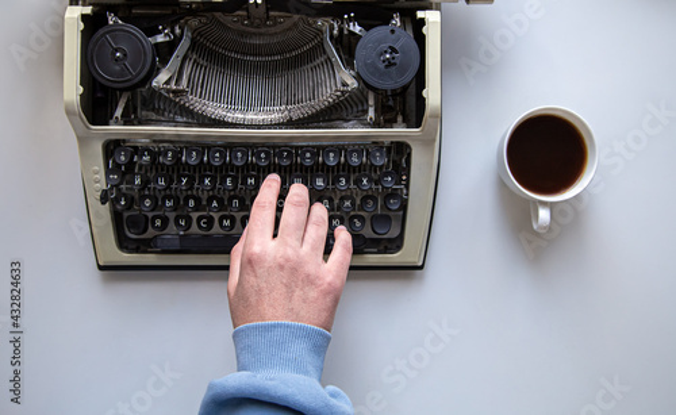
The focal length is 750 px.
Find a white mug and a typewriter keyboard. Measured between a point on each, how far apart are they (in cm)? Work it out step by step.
White mug: at (548, 198), depth ≈ 61.8 cm
Typewriter keyboard: at (231, 184), depth ≈ 60.6 cm
Difference across the image ≈ 26.0 cm
Depth difference = 61.8 - 60.6 = 1.2 cm
Distance = sqrt(difference across the image^2 + depth difference^2) = sqrt(26.0^2 + 1.2^2) = 26.0 cm
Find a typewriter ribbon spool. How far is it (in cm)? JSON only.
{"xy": [121, 56], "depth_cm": 57.8}
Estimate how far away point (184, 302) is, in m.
0.665
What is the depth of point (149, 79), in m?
0.588
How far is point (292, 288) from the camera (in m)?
0.529
